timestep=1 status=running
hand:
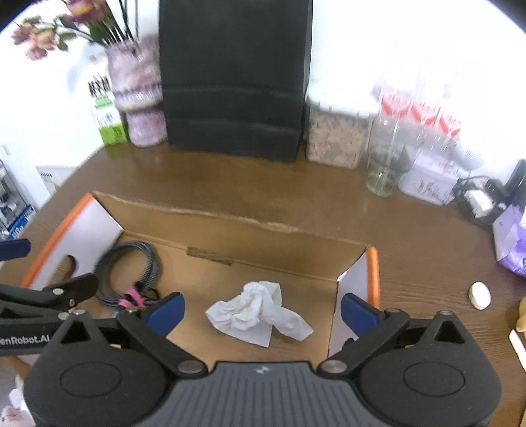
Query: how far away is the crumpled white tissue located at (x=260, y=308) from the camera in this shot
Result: 8.2 inches or so.
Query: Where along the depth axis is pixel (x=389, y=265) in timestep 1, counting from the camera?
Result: About 10.9 inches from the camera.
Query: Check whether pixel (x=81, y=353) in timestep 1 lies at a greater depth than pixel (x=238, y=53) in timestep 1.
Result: no
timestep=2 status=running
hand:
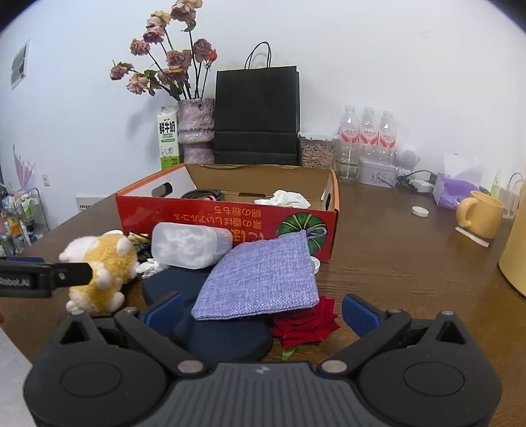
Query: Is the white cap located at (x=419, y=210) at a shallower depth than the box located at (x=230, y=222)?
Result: no
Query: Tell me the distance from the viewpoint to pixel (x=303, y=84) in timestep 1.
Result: Depth: 12.0 inches.
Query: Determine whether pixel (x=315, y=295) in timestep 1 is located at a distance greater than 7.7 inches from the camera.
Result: yes
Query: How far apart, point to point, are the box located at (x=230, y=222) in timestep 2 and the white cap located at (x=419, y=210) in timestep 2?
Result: Roughly 16.2 inches in a straight line.
